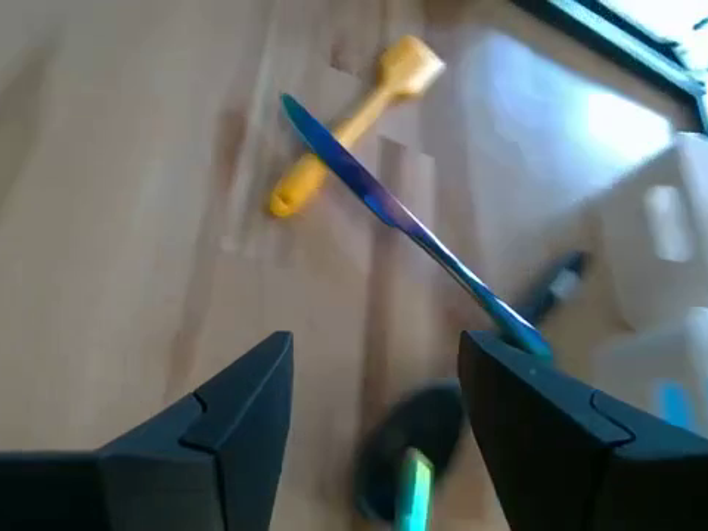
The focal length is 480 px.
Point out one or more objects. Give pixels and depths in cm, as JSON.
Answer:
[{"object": "black spoon", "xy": [410, 434], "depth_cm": 24.1}]

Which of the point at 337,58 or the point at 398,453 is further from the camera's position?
the point at 337,58

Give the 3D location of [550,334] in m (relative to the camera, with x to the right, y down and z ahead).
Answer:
(0.138, 0.048, 0.340)

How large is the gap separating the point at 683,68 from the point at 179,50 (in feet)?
1.903

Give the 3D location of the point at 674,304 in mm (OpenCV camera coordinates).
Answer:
(225, 28, 341)

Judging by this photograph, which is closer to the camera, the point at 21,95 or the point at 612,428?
the point at 612,428

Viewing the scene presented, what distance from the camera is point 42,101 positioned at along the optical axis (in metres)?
0.225

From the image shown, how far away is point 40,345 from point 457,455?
0.207 meters

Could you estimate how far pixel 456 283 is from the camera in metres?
0.313

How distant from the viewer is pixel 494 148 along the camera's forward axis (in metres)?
0.378

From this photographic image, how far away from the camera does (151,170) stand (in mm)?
240

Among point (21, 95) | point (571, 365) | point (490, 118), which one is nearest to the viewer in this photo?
point (21, 95)

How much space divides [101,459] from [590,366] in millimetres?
364

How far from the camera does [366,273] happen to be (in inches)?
11.10

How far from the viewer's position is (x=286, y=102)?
28.6 cm

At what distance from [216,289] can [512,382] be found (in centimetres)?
18.2

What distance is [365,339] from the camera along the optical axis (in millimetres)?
267

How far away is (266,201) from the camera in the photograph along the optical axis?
0.266 m
